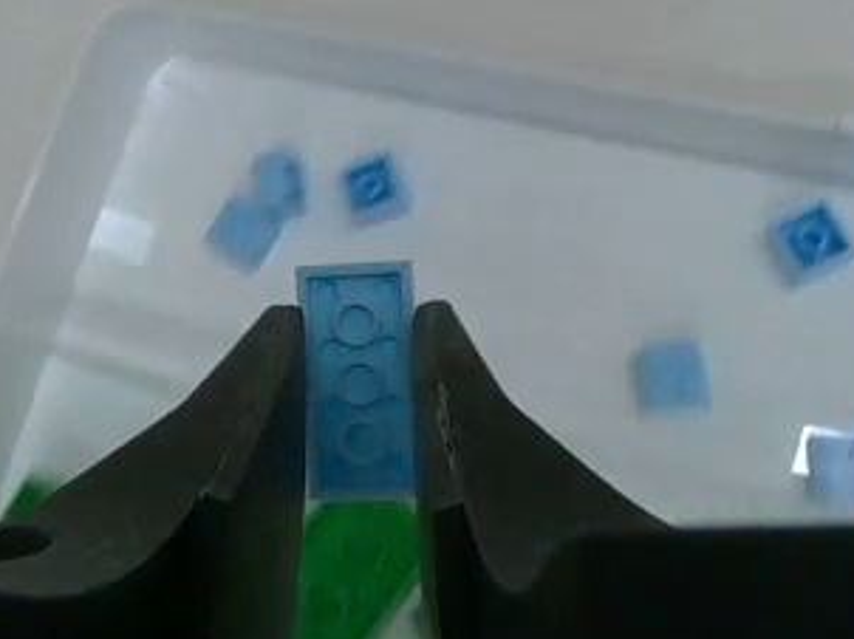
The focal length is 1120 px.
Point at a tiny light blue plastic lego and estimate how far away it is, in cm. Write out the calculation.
Location: (354, 303)
Opposite edges: (354, 267), (358, 496)
Apparent span = √((358 - 354)² + (496 - 267)²) = 229 px
Real span ≈ 3.0 cm
Depth = focal length × real span / apparent span = 1120 × 3.0 / 229 = 14.7 cm
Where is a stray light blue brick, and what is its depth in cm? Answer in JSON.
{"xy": [844, 479], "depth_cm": 26.2}
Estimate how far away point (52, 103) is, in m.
0.375
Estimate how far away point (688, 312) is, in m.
0.294
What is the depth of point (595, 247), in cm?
30.6
